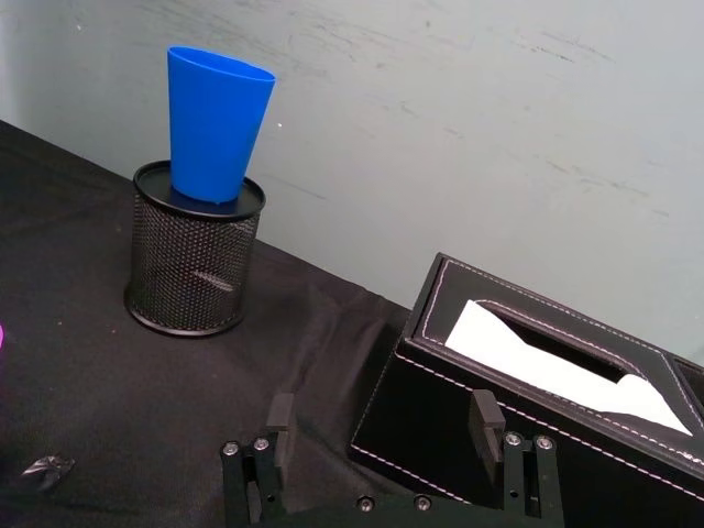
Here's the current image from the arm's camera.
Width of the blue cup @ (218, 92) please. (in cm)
My estimate is 5.1 cm.

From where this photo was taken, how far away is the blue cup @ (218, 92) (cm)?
It's roughly 23.6 cm from the lens.

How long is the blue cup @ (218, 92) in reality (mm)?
My estimate is 93 mm.

